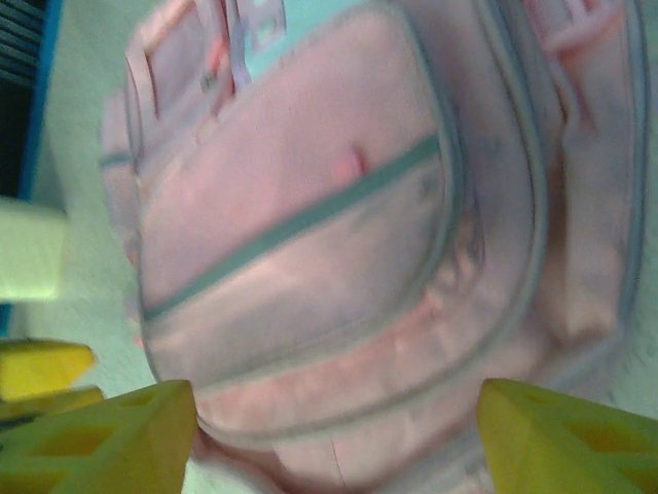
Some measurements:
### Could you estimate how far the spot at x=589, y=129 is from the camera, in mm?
roughly 157 millimetres

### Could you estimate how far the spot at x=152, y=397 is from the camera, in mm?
roughly 81 millimetres

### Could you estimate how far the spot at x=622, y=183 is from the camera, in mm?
roughly 146 millimetres

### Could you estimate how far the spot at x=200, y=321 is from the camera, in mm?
roughly 221 millimetres

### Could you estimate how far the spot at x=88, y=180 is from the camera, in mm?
roughly 491 millimetres

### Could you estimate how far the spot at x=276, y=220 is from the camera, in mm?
roughly 192 millimetres

